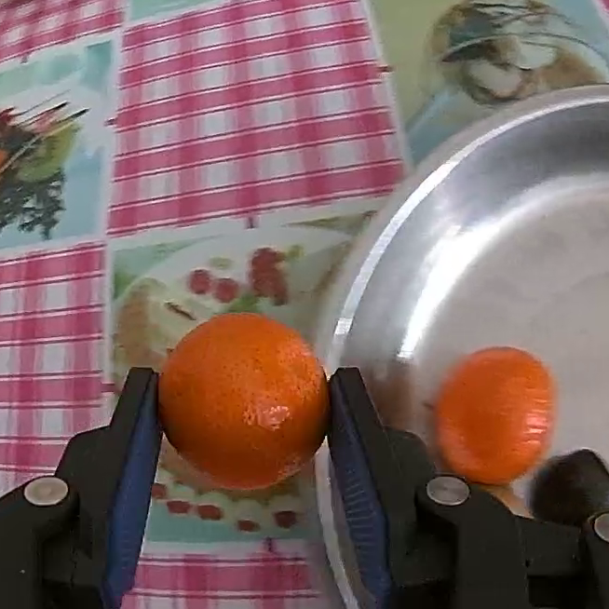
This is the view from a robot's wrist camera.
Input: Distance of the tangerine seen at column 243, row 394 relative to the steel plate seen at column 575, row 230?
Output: ~0.150 m
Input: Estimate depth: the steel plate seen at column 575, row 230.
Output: ~0.184 m
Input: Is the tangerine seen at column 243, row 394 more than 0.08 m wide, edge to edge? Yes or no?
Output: No
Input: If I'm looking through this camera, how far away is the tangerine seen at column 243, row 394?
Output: ~0.104 m
